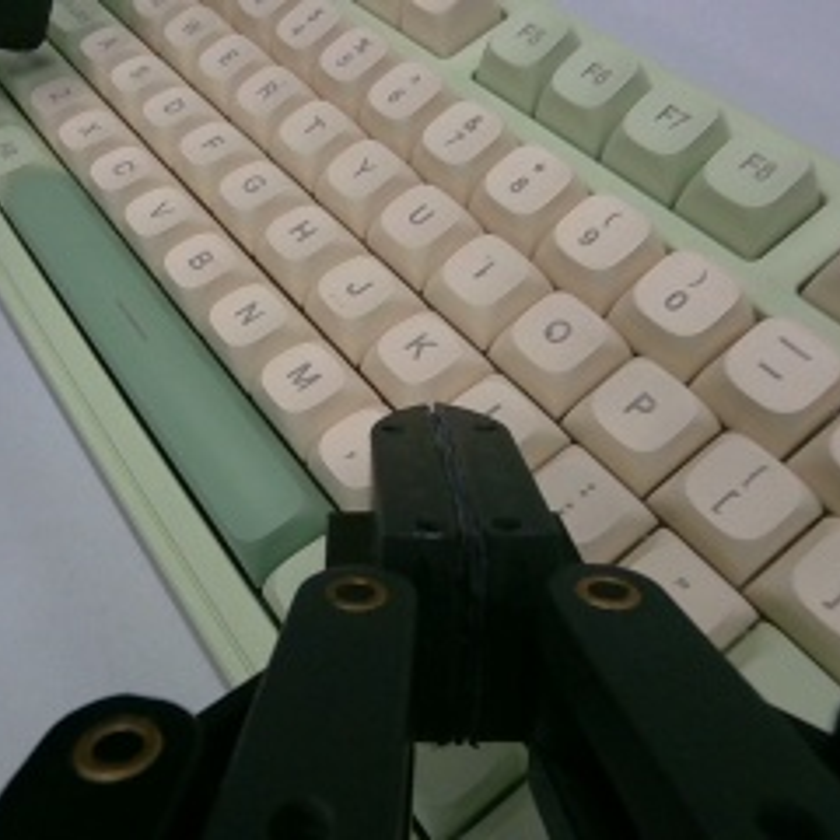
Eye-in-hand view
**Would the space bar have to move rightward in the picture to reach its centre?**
Yes.

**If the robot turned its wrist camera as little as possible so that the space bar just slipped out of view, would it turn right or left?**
Right.

